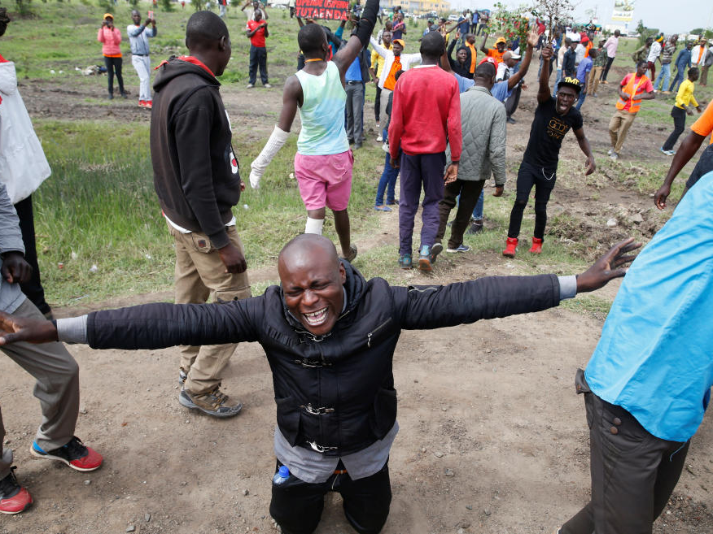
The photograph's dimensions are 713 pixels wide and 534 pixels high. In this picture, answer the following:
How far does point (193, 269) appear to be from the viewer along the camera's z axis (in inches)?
132

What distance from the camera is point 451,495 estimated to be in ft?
9.46

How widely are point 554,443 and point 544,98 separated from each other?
3698 millimetres

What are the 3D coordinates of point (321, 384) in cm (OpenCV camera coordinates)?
(-14, 48, 216)

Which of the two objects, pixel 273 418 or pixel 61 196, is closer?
pixel 273 418

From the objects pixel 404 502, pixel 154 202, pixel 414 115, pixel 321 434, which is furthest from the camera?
pixel 154 202

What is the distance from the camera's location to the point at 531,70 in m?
24.5

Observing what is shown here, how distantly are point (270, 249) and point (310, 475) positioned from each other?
384cm

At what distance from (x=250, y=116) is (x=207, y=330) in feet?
35.0

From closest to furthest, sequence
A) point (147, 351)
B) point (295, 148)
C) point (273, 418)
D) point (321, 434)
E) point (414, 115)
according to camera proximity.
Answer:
point (321, 434)
point (273, 418)
point (147, 351)
point (414, 115)
point (295, 148)

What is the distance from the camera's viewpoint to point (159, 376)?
3818mm

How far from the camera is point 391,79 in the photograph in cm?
917

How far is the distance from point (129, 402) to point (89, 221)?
288 centimetres

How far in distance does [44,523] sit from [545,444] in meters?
2.77

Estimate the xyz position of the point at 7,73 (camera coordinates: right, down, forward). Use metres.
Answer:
(-2.02, -1.12, 3.06)

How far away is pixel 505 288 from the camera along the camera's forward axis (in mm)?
2119

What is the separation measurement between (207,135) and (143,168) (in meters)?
4.68

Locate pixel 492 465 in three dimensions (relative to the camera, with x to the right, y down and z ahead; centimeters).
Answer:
(78, 114, 308)

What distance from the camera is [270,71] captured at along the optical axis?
18.1 m

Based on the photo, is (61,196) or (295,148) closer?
(61,196)

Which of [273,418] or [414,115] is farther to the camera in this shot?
[414,115]

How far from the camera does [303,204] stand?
7298 mm

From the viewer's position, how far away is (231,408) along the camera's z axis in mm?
3408
